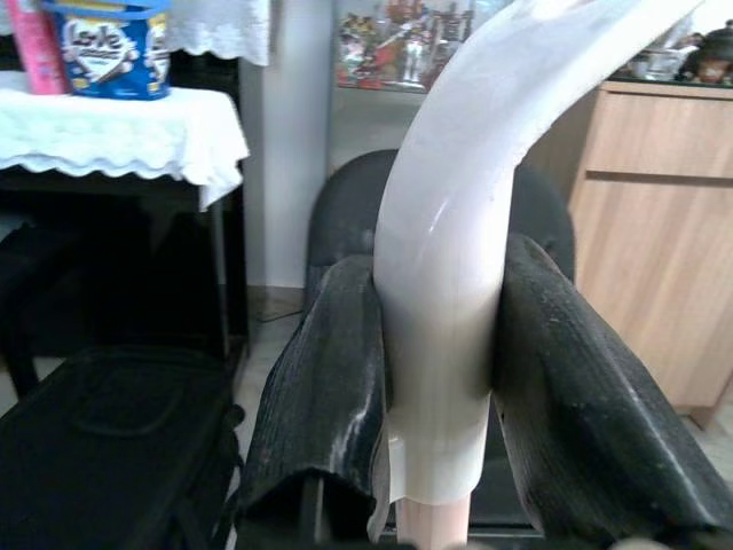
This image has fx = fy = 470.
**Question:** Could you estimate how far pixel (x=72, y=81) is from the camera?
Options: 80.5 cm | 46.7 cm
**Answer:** 80.5 cm

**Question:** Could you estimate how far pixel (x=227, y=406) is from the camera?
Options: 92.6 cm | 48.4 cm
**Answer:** 92.6 cm

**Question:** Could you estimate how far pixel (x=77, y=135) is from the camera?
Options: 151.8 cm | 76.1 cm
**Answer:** 76.1 cm

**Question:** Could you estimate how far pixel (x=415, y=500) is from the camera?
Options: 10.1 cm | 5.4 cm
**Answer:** 10.1 cm

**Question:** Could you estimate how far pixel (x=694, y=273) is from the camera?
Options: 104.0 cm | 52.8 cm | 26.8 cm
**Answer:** 104.0 cm

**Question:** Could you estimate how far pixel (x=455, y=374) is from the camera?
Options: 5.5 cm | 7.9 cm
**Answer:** 7.9 cm

